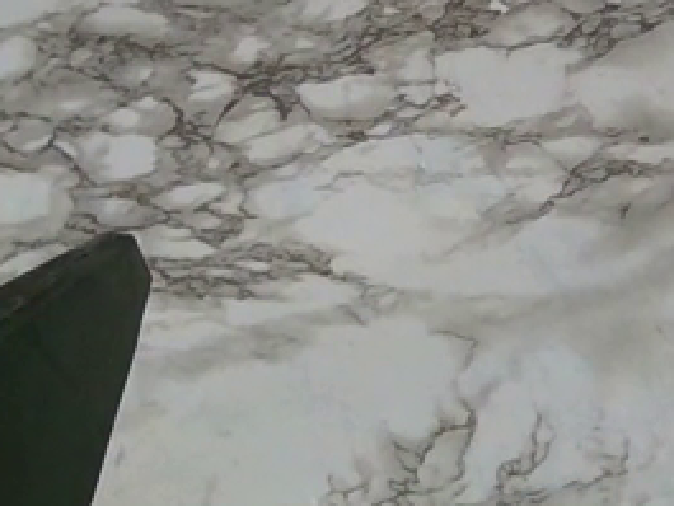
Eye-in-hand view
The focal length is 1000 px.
Taking depth into account, the point at (319, 347) and the point at (225, 57) are 136 millimeters apart.
The point at (225, 57) is at a depth of 428 millimeters.
The point at (492, 395) and the point at (337, 212) are 93 millimeters apart.
Straight-line distance, the point at (255, 77) to the point at (156, 108): 42 millimeters.
